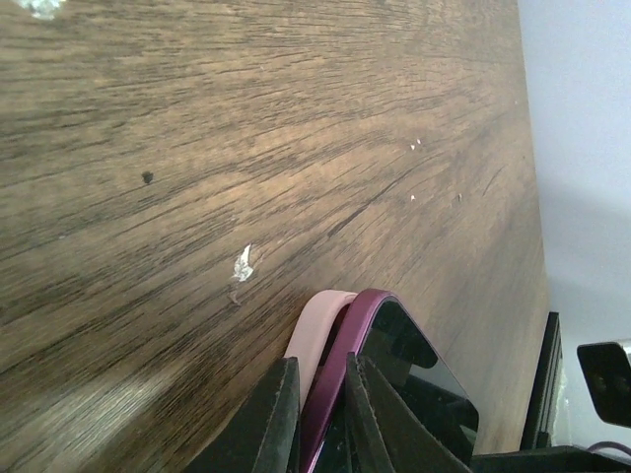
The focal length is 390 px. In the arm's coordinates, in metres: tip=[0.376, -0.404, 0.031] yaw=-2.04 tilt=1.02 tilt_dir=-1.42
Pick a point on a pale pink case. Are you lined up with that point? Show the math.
Pale pink case: at (308, 342)
Going straight down, the gripper lands at: (321, 380)
Gap right in the picture ≈ 0.005 m, after correcting for the viewing angle (in raw pixels, the point is left of the landing spot)
Gap up in the picture ≈ 0.007 m
Picture right, in the arm's axes = (cos(yaw), sin(yaw)) = (cos(-2.04), sin(-2.04)) = (-0.452, -0.892)
Picture up, in the arm's axes = (-sin(yaw), cos(yaw)) = (0.892, -0.452)
Move = gap right × picture right + gap up × picture up = 0.005 × (-0.452, -0.892) + 0.007 × (0.892, -0.452) = (0.004, -0.008) m
Target = tip + move = (0.376, -0.404) + (0.004, -0.008) = (0.380, -0.412) m
Distance to move = √(0.004² + (-0.008)²) = 0.009 m
Lined up (within 0.02 m)? 0.009 < 0.02, so yes
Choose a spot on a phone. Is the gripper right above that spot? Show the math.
Phone: at (378, 329)
Going straight down, the gripper lands at: (321, 380)
Gap right in the picture ≈ 0.019 m
Gap up in the picture ≈ 0.011 m
Picture right, in the arm's axes = (cos(yaw), sin(yaw)) = (cos(-2.04), sin(-2.04)) = (-0.452, -0.892)
Picture up, in the arm's axes = (-sin(yaw), cos(yaw)) = (0.892, -0.452)
Move = gap right × picture right + gap up × picture up = 0.019 × (-0.452, -0.892) + 0.011 × (0.892, -0.452) = (0.001, -0.022) m
Target = tip + move = (0.376, -0.404) + (0.001, -0.022) = (0.377, -0.426) m
Distance to move = √(0.001² + (-0.022)²) = 0.022 m
Lined up (within 0.02 m)? 0.022 ≥ 0.02, so no
